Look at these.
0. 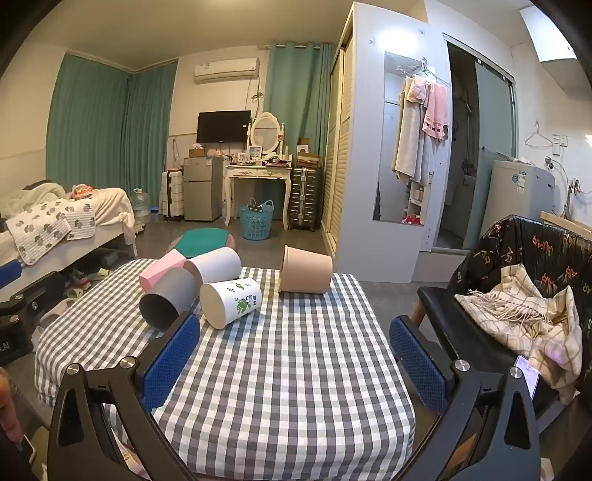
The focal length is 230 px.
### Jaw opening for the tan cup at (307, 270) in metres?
0.091 m

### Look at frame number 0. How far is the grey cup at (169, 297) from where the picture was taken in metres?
0.274 m

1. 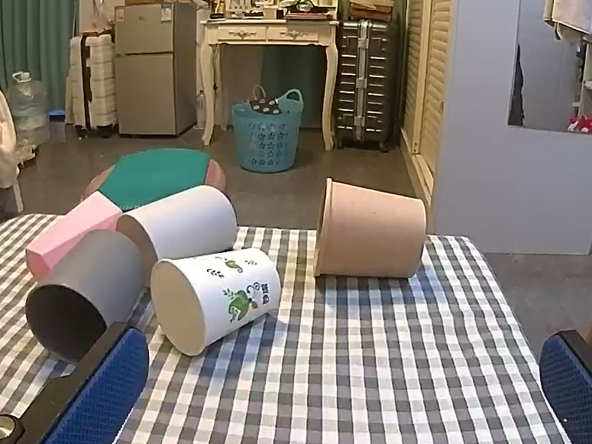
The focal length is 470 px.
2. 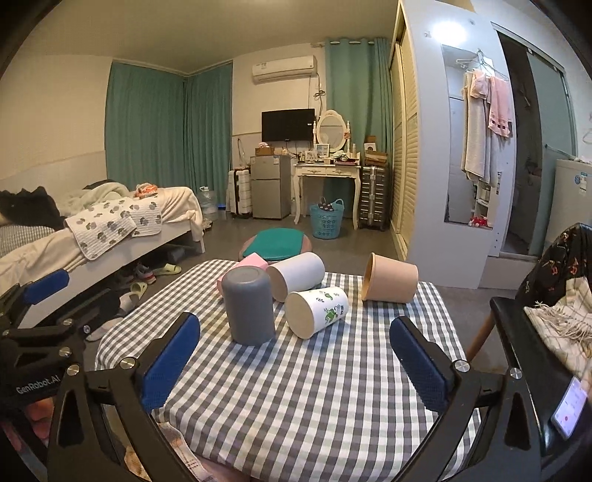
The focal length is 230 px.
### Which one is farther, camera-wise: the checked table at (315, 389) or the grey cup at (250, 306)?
The grey cup

